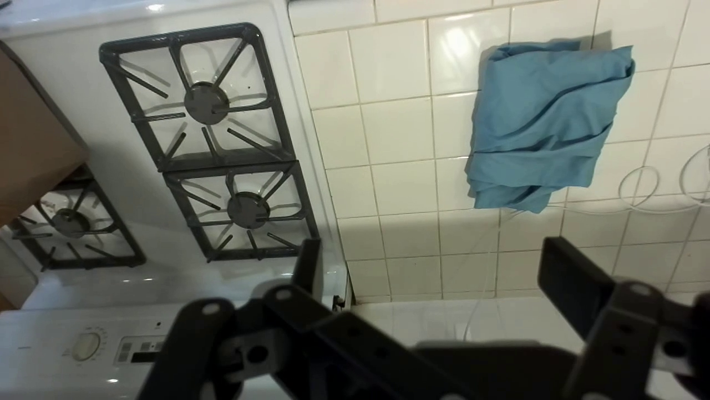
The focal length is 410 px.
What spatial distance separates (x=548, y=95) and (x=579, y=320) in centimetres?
48.4

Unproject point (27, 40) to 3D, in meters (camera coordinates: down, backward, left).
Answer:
(-0.248, -0.623, 0.506)

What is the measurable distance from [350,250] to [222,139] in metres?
0.33

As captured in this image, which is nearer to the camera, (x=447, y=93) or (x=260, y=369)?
(x=260, y=369)

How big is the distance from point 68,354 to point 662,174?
1.13m

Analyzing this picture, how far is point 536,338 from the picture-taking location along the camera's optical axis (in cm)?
81.2

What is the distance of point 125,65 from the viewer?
2.087 feet

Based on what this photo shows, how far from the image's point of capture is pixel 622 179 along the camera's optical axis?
2.236 feet

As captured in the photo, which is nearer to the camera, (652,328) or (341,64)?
(652,328)

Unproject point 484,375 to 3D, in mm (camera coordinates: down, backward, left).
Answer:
(37, -87, -27)

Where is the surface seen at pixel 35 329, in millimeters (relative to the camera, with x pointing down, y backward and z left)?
(263, -846, 671)

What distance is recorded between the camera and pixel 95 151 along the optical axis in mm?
740

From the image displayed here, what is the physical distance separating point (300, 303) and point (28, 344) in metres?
1.00

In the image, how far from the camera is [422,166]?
0.70 m

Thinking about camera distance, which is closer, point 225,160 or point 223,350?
point 223,350

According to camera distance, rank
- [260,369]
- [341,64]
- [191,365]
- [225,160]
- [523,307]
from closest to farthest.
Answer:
[191,365] < [260,369] < [341,64] < [225,160] < [523,307]

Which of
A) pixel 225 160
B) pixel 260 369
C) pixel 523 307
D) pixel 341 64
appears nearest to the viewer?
pixel 260 369

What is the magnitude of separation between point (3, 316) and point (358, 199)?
0.82 m

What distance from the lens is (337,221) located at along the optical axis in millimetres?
792

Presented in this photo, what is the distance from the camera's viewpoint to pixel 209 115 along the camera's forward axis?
671mm

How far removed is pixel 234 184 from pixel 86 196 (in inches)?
12.33

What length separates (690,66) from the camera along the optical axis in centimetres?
56.5

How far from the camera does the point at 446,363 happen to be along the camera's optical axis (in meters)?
0.09
